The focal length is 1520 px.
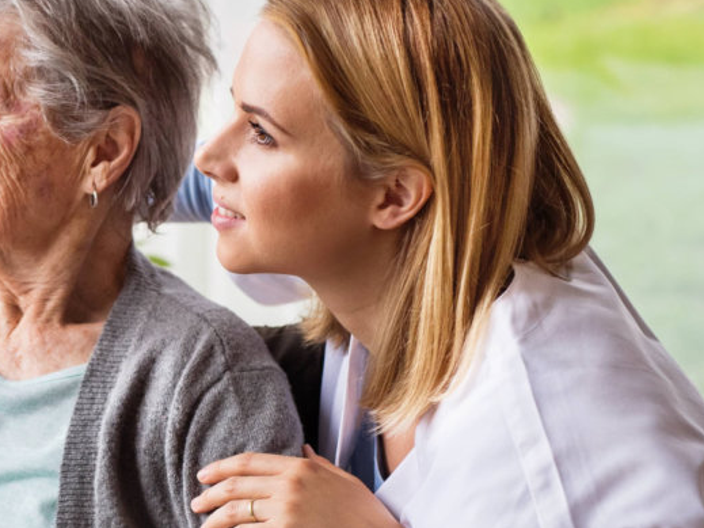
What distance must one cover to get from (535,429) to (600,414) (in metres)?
0.05

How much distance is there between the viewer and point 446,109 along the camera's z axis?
1191 millimetres

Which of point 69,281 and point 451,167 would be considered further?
point 69,281

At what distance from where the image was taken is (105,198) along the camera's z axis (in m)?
1.40

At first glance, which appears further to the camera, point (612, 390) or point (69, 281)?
point (69, 281)

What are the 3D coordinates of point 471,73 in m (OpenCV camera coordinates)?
(0.09, -0.15, 1.19)

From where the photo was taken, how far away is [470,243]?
1.20 m

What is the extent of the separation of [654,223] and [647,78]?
2.09ft

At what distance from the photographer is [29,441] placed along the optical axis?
1.41m

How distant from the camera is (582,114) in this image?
16.0 ft

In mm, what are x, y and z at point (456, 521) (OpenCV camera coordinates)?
(76, 194, 1174)

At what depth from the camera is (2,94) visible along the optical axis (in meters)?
1.34

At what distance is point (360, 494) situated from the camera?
127cm

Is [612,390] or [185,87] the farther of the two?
[185,87]

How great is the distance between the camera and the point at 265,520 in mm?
1228

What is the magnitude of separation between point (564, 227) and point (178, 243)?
1.15 meters

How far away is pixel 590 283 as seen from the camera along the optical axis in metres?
1.27

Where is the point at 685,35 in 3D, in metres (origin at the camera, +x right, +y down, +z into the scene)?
(0.97, -0.68, 4.75)

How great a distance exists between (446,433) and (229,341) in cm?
26

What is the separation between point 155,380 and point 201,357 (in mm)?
49

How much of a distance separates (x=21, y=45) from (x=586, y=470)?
0.61 m
